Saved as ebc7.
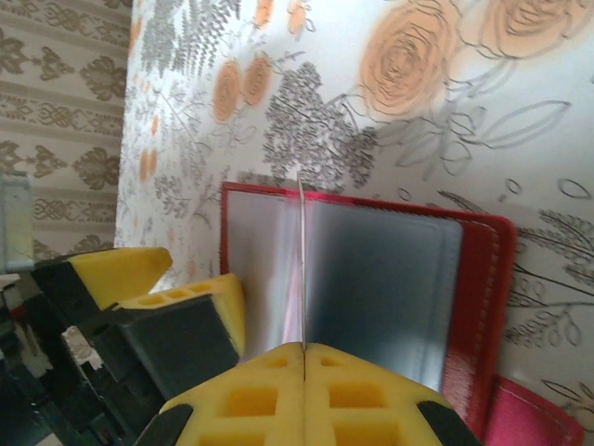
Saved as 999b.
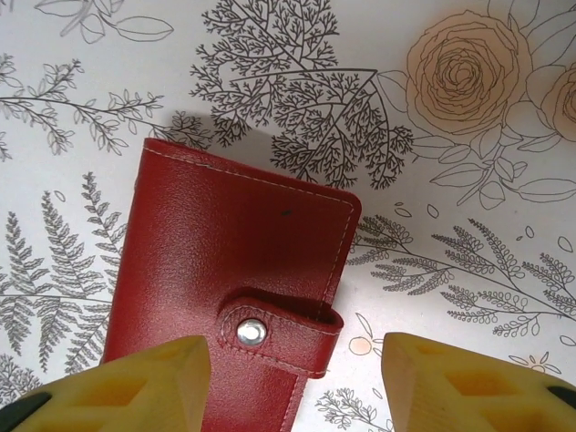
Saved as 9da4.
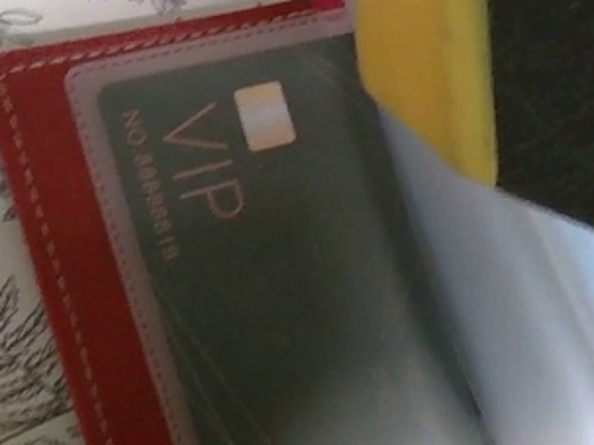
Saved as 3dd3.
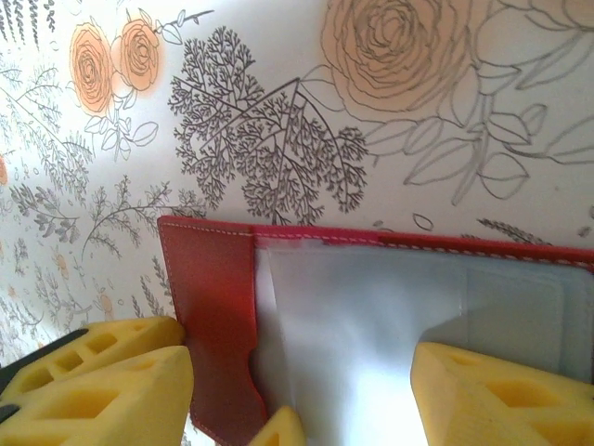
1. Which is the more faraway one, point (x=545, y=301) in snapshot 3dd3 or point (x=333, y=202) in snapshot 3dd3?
I think point (x=333, y=202) in snapshot 3dd3.
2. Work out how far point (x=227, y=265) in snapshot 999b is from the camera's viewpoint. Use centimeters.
About 11cm from the camera.
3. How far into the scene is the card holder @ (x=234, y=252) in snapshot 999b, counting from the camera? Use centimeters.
The card holder @ (x=234, y=252) in snapshot 999b sits about 11cm away.
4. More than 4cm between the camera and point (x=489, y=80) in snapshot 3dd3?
Yep
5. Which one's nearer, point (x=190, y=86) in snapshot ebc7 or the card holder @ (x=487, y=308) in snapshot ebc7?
The card holder @ (x=487, y=308) in snapshot ebc7 is closest.
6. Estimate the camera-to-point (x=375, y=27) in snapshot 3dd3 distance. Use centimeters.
I'd say 9cm.
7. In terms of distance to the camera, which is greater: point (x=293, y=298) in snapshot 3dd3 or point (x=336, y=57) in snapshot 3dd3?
Point (x=293, y=298) in snapshot 3dd3 is farther.
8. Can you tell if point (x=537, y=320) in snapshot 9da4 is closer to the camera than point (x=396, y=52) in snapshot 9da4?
Nope
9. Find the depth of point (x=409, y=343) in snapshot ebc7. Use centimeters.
I'd say 11cm.
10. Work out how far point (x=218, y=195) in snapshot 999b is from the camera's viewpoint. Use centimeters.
Looks like 11cm.
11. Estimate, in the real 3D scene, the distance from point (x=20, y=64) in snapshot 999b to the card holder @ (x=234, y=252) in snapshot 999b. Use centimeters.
My estimate is 11cm.
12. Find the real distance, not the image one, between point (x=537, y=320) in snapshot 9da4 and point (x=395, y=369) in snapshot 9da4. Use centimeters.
My estimate is 3cm.
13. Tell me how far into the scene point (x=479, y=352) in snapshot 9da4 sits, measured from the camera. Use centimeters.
Depth: 13cm.
